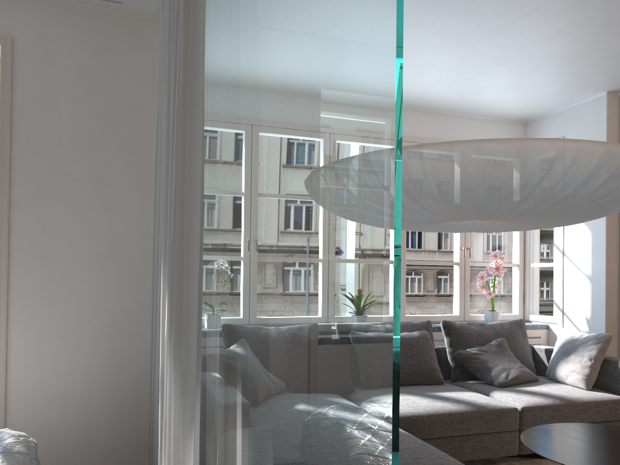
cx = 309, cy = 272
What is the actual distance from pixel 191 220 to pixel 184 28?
0.66 metres

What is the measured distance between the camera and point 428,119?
4.97 m

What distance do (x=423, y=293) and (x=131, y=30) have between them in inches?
2010

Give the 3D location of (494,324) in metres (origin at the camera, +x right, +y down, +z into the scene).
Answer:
(1.56, 0.43, 4.52)

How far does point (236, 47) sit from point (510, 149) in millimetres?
866

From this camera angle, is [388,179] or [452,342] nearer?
[388,179]

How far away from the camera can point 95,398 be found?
10.3 feet

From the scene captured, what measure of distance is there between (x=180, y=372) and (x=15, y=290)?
193 centimetres

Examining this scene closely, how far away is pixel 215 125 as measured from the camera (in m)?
1.76

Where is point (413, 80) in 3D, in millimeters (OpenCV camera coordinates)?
(820, -1521, 4231)

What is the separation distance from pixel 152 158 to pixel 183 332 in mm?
1980

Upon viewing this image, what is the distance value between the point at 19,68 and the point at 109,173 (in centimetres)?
74

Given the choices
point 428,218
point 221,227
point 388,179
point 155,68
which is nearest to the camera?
point 388,179

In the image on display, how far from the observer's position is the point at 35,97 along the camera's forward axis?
120 inches

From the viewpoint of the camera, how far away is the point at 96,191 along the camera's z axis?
3.15 metres

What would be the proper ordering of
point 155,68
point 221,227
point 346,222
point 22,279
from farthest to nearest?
point 155,68, point 22,279, point 221,227, point 346,222

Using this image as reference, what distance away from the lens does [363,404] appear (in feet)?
2.11

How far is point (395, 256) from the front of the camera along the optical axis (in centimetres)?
58

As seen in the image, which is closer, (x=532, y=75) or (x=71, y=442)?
(x=71, y=442)

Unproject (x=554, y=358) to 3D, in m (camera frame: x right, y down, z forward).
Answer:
(1.90, 0.66, 4.16)

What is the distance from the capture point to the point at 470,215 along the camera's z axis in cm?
201

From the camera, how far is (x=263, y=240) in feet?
3.68
